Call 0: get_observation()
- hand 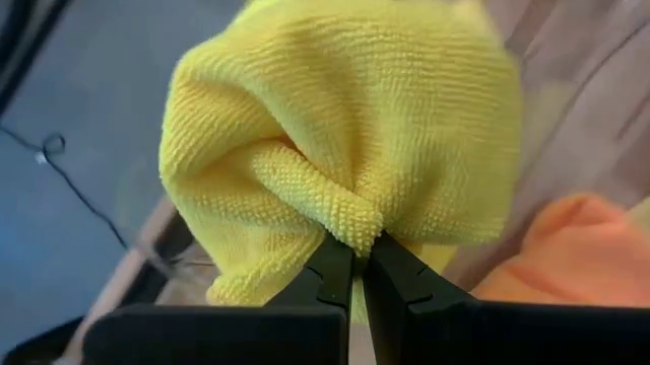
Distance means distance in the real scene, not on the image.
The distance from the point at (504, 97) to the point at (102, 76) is 53.9 inches.
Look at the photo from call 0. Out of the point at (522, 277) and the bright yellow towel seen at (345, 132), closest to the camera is the bright yellow towel seen at (345, 132).
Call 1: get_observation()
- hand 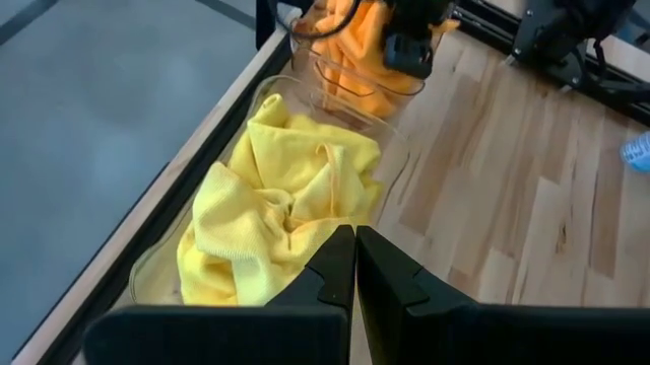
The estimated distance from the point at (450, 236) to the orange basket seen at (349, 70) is 9.9 inches.
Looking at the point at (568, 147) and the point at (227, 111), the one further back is the point at (568, 147).
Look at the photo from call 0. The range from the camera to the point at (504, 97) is 3.8 inches.
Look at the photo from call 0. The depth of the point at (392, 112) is 3.6 inches.
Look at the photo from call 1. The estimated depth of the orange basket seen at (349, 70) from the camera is 16.5 inches.
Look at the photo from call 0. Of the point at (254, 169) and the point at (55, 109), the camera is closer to the point at (254, 169).
